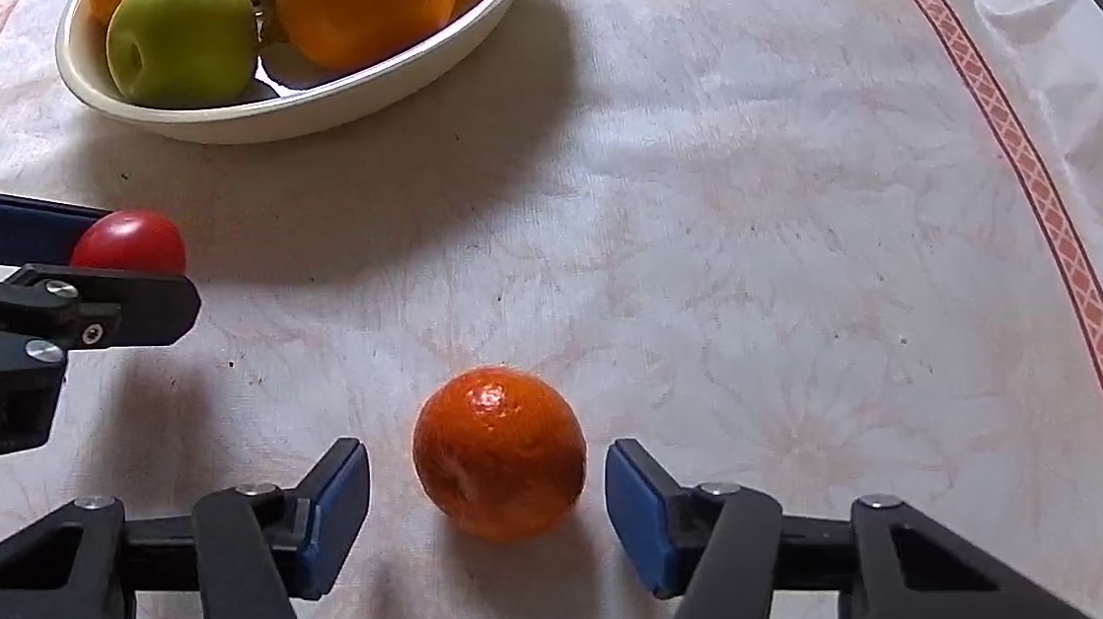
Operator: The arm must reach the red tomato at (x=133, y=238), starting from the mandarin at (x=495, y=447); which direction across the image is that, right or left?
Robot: left
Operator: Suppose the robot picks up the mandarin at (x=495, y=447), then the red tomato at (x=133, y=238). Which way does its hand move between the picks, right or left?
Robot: left
